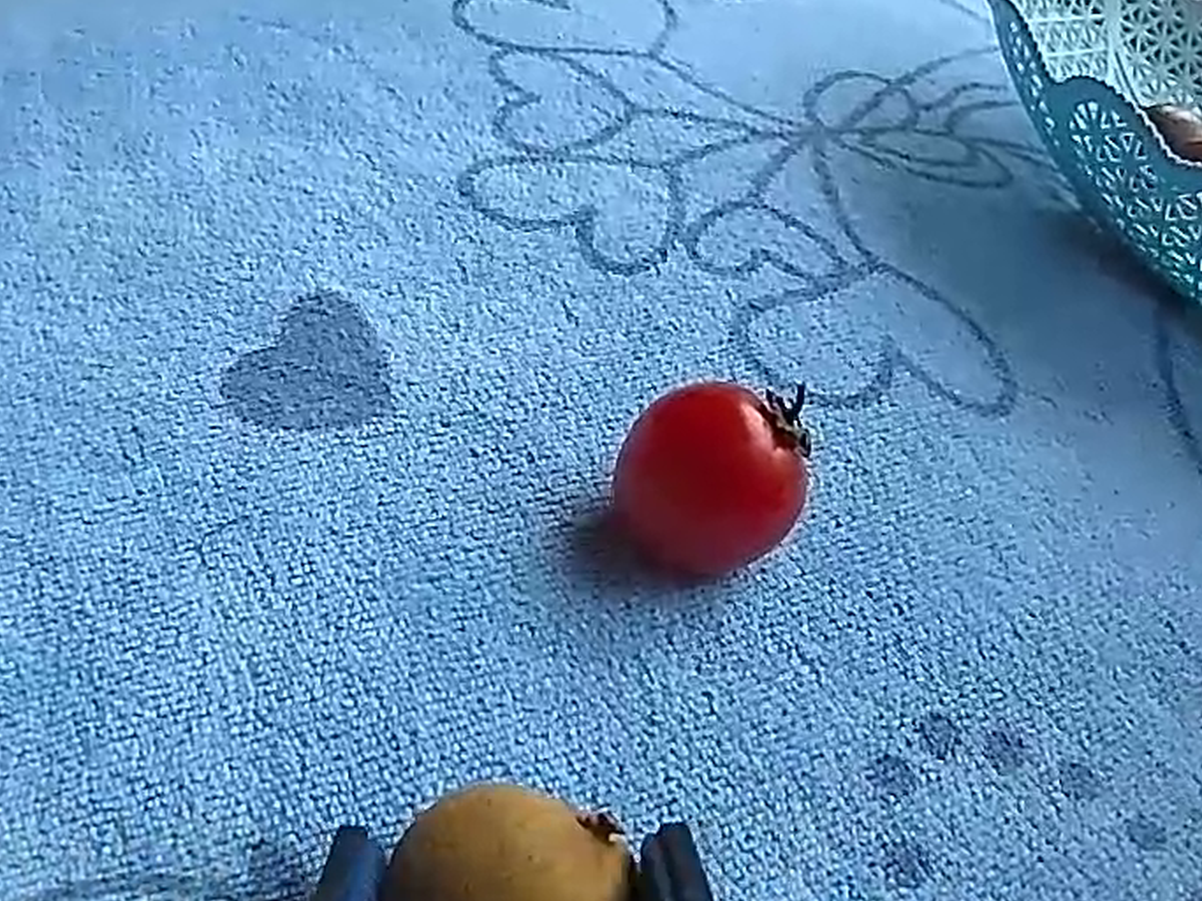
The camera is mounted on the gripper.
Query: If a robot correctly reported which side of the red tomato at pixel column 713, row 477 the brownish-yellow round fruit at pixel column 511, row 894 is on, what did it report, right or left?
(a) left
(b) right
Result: a
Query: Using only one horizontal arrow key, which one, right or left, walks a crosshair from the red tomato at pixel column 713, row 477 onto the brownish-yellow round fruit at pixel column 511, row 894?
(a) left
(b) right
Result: a
